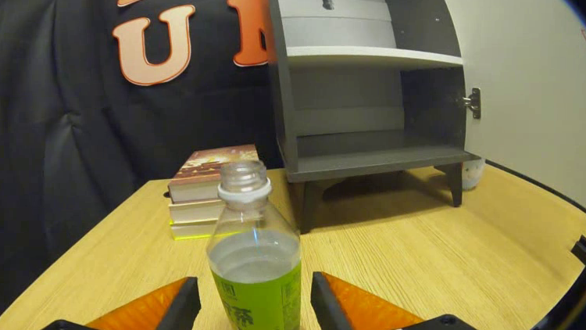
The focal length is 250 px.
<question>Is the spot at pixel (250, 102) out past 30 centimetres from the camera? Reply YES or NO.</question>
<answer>YES</answer>
